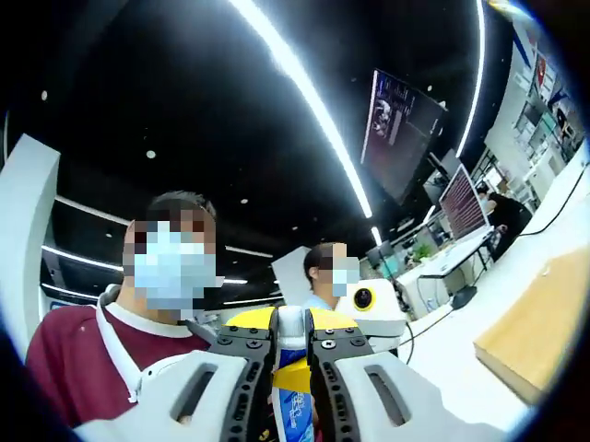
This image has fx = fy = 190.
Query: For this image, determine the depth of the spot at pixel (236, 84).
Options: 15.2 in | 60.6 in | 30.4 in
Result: 60.6 in
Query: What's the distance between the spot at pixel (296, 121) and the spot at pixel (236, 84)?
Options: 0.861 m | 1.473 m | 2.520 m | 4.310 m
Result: 0.861 m
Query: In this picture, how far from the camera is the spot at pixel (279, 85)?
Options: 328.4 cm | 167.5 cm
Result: 167.5 cm
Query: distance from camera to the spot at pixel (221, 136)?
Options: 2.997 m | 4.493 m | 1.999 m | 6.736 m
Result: 1.999 m
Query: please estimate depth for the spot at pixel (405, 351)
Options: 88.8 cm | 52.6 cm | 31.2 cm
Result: 31.2 cm
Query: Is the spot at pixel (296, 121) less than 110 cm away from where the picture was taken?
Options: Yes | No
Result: No
